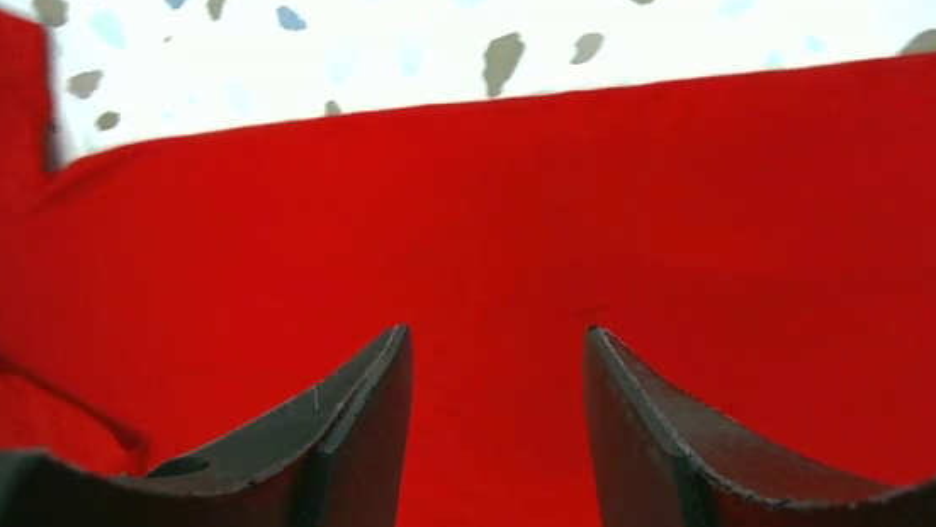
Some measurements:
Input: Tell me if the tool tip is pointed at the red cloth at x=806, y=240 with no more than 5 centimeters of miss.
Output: no
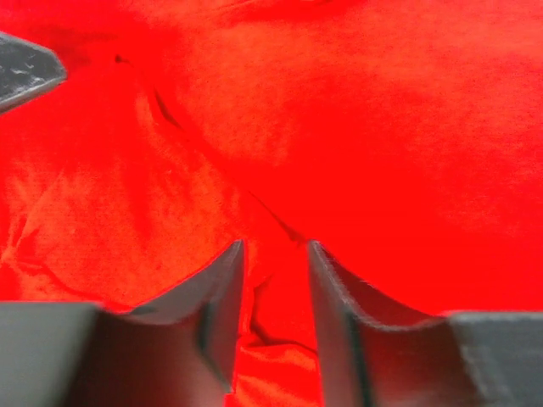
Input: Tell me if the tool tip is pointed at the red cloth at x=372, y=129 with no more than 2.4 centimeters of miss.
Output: no
